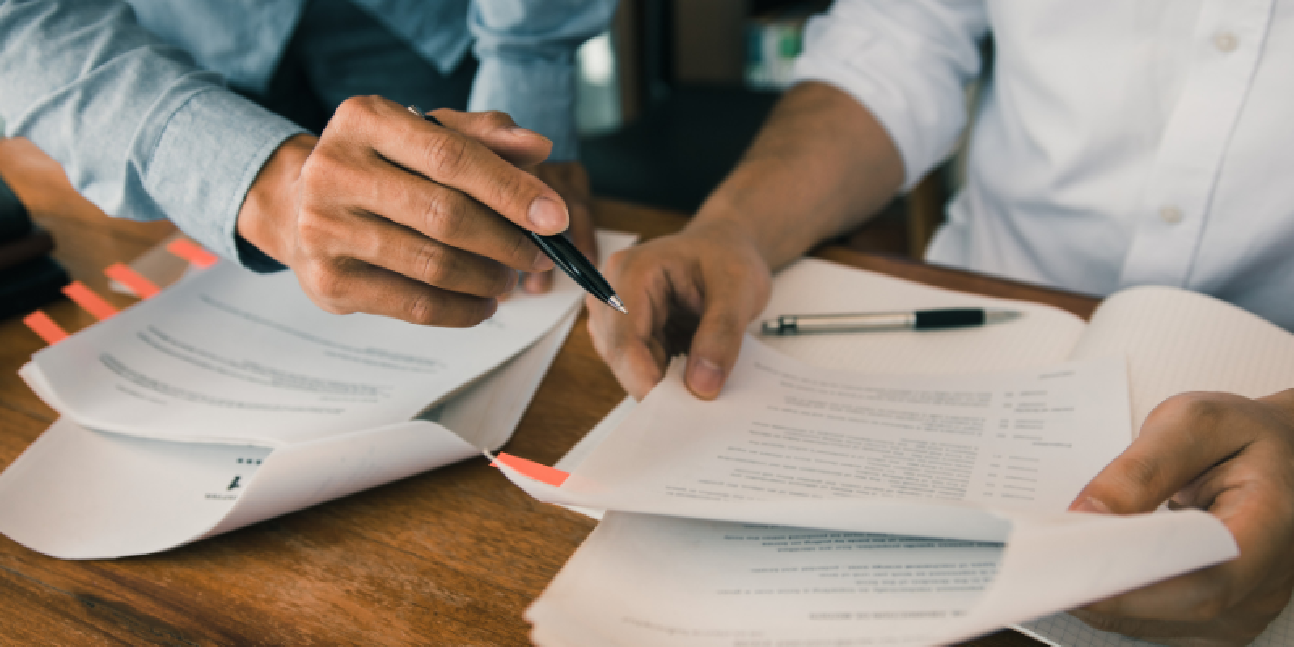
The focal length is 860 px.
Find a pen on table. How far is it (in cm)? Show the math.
Location: (885, 321)
Edges: (762, 327), (1021, 314)
Size in the image = √((1021 − 762)² + (327 − 314)²) = 259 px
Actual size ≈ 13.3 cm
Distance from the camera = focal length × actual size / size in the image = 860 × 13.3 / 259 = 44.2 cm
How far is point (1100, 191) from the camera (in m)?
0.52
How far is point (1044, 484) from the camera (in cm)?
33.1
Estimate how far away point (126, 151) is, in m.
0.43
